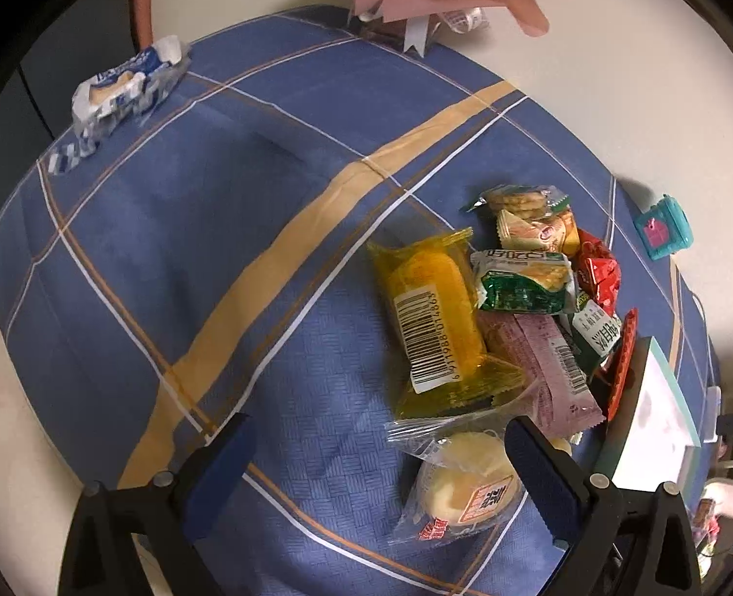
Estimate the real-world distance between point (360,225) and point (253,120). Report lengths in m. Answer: 0.147m.
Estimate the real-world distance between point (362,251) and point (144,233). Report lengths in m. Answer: 0.157m.
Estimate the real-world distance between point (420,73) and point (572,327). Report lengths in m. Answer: 0.343m.
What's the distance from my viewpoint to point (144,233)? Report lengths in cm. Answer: 16.4cm.
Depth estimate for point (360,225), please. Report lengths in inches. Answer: 7.8in.
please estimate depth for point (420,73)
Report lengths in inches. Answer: 11.7in.
